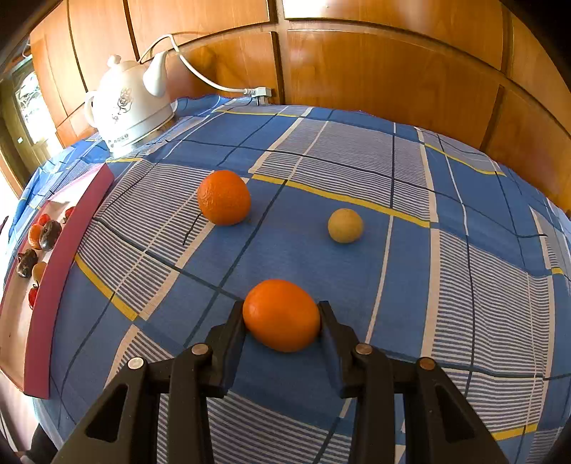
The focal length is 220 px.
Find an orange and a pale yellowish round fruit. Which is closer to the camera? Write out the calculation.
Orange: pixel (280, 314), depth ≈ 9.7 cm
Pale yellowish round fruit: pixel (345, 224), depth ≈ 13.8 cm
Compare the depths: 9.7 < 13.8
Closer to the camera: orange
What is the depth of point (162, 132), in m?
0.307
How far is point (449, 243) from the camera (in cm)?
13.8
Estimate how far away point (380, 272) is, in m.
0.133
